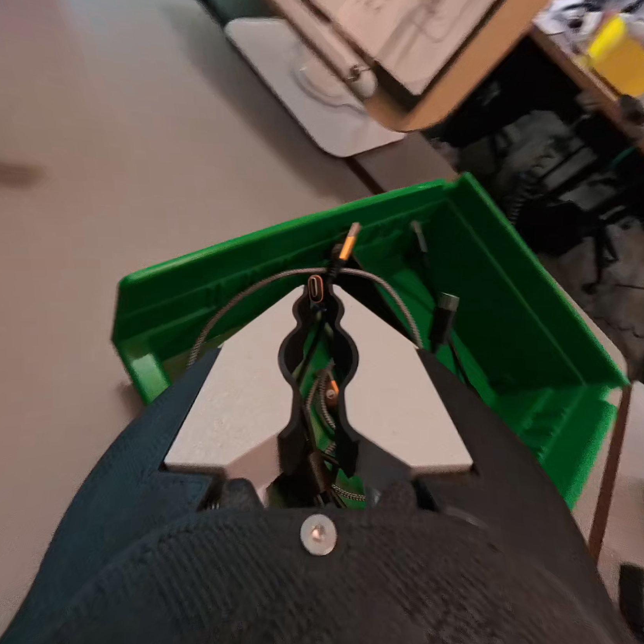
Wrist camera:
> depth from camera for pixel <305, 11>
258 mm.
> Say the depth of pixel <504, 382>.
317 mm.
> Looking at this photo, what's the depth of pixel <255, 365>?
88 mm.
> distance from pixel <255, 365> to pixel <519, 301>?
273 mm.
> In this picture, how far from the camera is pixel <226, 122>?
321 mm.
